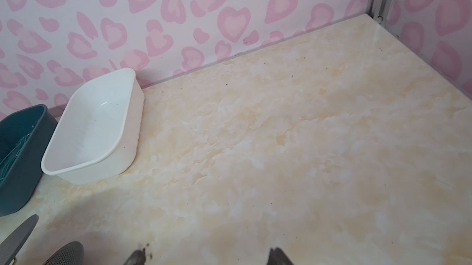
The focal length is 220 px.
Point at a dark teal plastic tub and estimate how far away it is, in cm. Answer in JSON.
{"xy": [14, 171], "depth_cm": 40.8}
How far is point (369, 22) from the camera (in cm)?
43.1
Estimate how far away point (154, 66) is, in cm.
55.0
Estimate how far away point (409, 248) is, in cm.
22.1
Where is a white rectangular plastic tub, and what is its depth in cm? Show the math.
Position in the image: (90, 152)
Edges: (76, 183), (128, 68)
Apparent size = sqrt((128 - 76)^2 + (183 - 68)^2) = 126 px
Actual size ≈ 25.2 cm
Distance from the camera = focal length * actual size / apparent size = 220 * 25.2 / 126 = 44.0 cm
